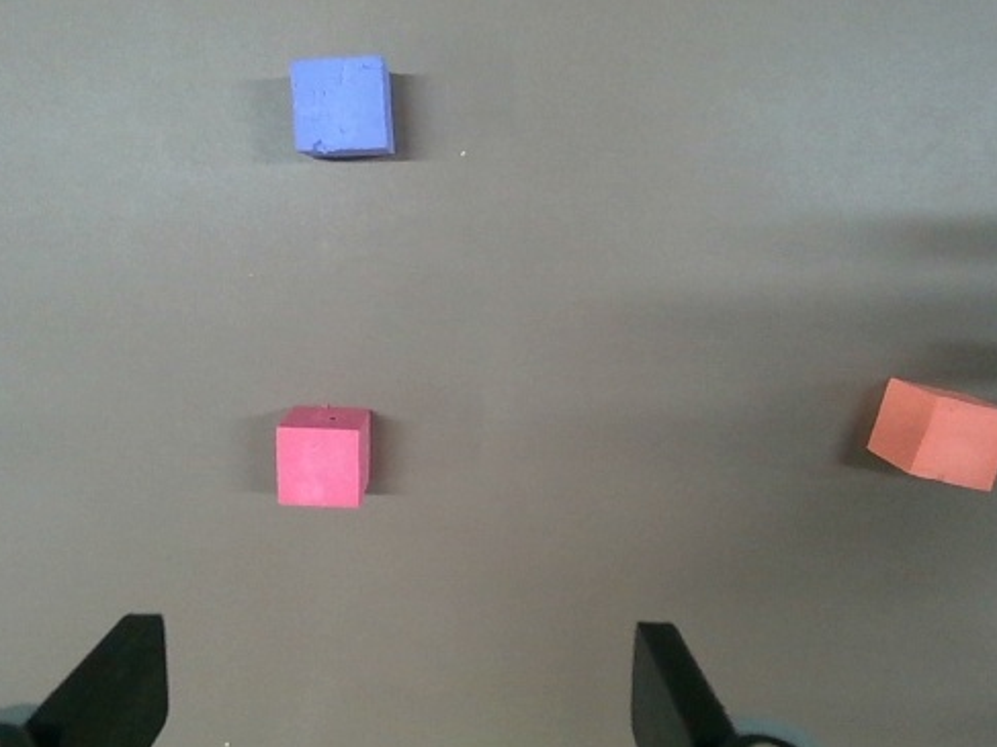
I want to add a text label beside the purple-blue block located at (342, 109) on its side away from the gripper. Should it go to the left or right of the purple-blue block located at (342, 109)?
left
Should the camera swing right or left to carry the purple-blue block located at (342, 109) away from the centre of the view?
right
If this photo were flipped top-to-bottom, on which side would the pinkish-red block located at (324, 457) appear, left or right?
left
